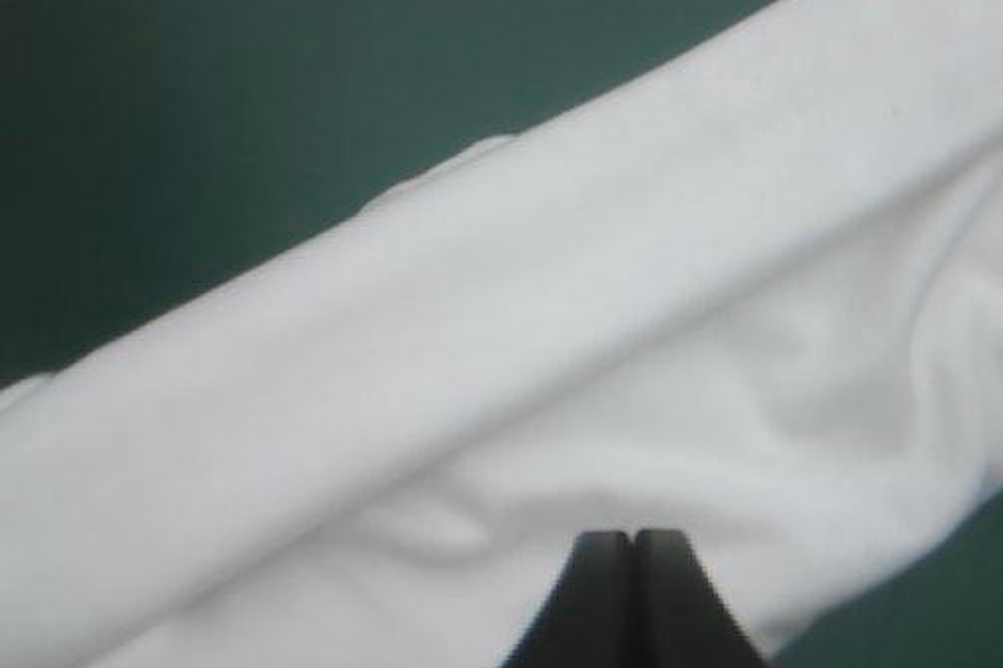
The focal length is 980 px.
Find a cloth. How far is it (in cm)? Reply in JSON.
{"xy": [786, 300], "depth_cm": 25.2}
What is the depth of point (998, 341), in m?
0.256
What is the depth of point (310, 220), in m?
0.247
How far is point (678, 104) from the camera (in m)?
0.256
